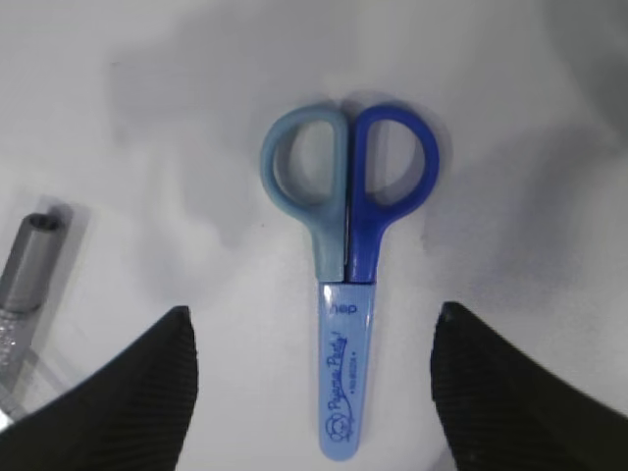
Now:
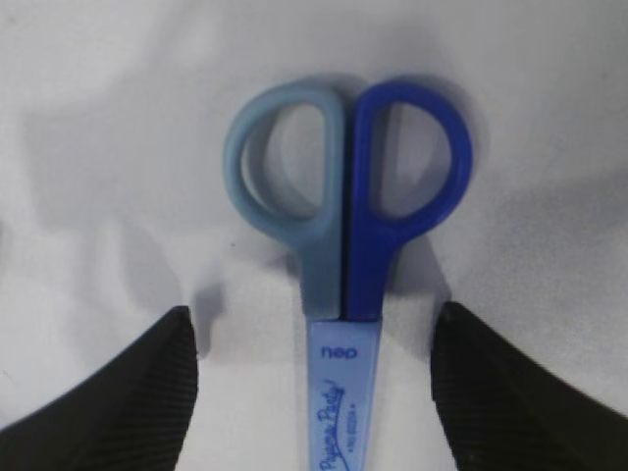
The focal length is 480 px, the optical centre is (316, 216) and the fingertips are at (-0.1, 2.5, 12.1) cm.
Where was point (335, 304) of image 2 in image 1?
[341, 270]
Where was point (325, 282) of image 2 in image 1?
[333, 252]
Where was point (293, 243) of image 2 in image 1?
[309, 223]
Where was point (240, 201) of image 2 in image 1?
[272, 192]
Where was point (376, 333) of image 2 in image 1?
[371, 293]
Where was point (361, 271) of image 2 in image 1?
[360, 244]
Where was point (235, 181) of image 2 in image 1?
[268, 176]
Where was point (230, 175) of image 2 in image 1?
[264, 172]
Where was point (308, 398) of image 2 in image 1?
[319, 347]
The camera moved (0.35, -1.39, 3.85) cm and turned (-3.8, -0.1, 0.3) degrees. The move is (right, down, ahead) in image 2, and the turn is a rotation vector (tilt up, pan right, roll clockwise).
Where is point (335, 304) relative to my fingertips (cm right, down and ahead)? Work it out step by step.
Same point in image 1: (341, 270)
Lens distortion: small
Corrected for the turn = (341, 270) rotated by (3.8, 0.1, -0.3) degrees = (342, 238)
Shift in y = 238 - 304 = -66 px
Pixels from centre = 238 - 216 = 22 px
Depth = (focal length * move down - pixels from centre * move ahead) / shift = (480 * (-1.39) - 22 * 3.85) / (-66) = (-667.2 - 84.7) / (-66) = -751.9 / (-66) = 11.4 cm
Right of the camera = (x - centre x) * depth / focal length = (335 - 316) * 11.4 / 480 = 0.5 cm
Down from the camera = (y - centre y) * depth / focal length = (304 - 216) * 11.4 / 480 = 2.1 cm
From the fingertips = (right, down, depth) - fingertips = (0.5, 2.1, 11.4) - (-0.1, 2.5, 12.1) = (0.6, -0.4, -0.7) cm
Would closing now pinch that exact spot? yes
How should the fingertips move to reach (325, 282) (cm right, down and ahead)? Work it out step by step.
Same point in image 1: (333, 252)
Lens distortion: small
Corrected for the turn = (333, 252) rotated by (3.8, 0.1, -0.3) degrees = (334, 220)
Shift in y = 220 - 282 = -62 px
Pixels from centre = 220 - 216 = 4 px
Depth = (focal length * move down - pixels from centre * move ahead) / shift = (480 * (-1.39) - 4 * 3.85) / (-62) = (-667.2 - 15.4) / (-62) = -682.6 / (-62) = 11.0 cm
Right of the camera = (x - centre x) * depth / focal length = (325 - 316) * 11.0 / 480 = 0.2 cm
Down from the camera = (y - centre y) * depth / focal length = (282 - 216) * 11.0 / 480 = 1.5 cm
From the fingertips = (right, down, depth) - fingertips = (0.2, 1.5, 11.0) - (-0.1, 2.5, 12.1) = (0.3, -1.0, -1.1) cm
Would closing now pinch that exact spot? maybe
